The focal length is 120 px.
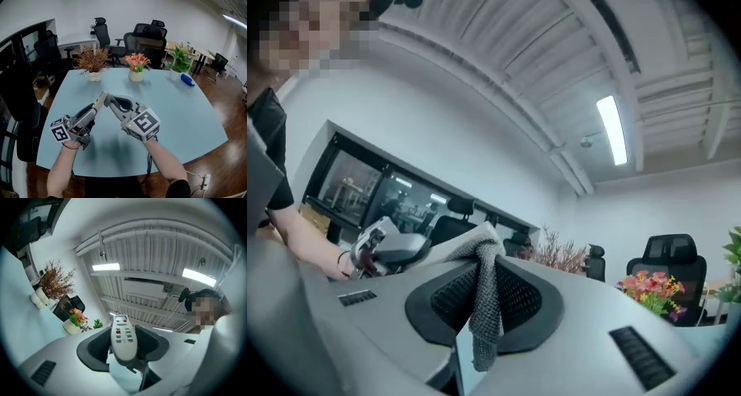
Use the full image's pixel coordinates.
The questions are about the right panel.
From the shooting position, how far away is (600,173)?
8.909 ft

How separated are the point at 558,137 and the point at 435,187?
208.4cm

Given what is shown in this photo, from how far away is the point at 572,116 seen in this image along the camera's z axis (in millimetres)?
1867

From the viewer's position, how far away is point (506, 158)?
2.331 meters

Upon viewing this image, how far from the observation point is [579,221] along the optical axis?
2795 mm

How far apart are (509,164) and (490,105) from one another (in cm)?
126.8

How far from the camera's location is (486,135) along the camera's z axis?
2.088m

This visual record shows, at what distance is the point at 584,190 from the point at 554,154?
5.136 ft

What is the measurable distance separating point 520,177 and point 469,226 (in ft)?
5.789

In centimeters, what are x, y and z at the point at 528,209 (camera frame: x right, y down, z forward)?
(72.3, 22.8, 259.0)

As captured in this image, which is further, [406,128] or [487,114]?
[487,114]

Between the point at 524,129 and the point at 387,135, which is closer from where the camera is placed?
the point at 387,135

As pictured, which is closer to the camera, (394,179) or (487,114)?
(394,179)

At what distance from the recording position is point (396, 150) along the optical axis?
1307 mm

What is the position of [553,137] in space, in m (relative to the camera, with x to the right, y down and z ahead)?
(0.956, -0.949, 1.765)

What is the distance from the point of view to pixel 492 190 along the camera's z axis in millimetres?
2116

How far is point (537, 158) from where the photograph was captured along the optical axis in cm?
288.1
